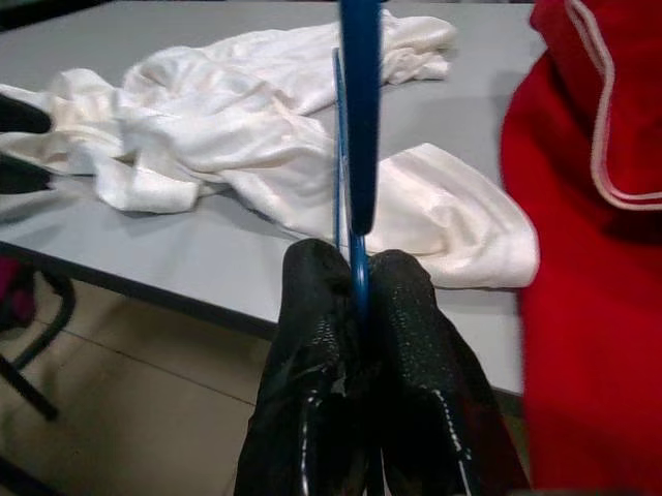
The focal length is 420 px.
Query: Which is closest to the camera between the point at (432, 119) and the point at (327, 249)?
1. the point at (327, 249)
2. the point at (432, 119)
Result: 1.
Query: Which is closest to the camera between the point at (44, 177) and the point at (213, 43)?
1. the point at (44, 177)
2. the point at (213, 43)
Result: 1.
Query: Which is closest to the camera between the point at (563, 279) and the point at (94, 411)?
1. the point at (563, 279)
2. the point at (94, 411)
Result: 1.
Query: Report the point-to-point distance between the point at (213, 43) and the point at (507, 234).
1. 148.8 cm
2. 25.6 cm
3. 82.8 cm
4. 46.1 cm
Result: 4.
